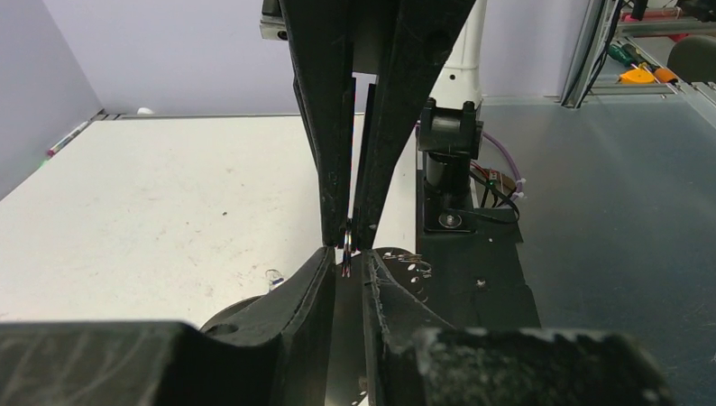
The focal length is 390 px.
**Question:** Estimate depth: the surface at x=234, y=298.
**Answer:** About 0.474 meters.

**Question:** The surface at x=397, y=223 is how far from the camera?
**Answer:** About 0.547 meters.

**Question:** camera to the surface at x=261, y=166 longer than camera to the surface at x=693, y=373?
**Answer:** Yes.

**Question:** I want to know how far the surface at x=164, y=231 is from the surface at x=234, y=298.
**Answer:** About 0.185 meters.

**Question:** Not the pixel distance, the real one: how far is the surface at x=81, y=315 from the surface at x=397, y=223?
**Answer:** About 0.416 meters.

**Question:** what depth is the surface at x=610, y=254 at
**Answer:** About 0.479 meters.

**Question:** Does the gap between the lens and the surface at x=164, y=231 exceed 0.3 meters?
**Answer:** Yes.

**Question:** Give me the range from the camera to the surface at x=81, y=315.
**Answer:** About 0.474 meters.

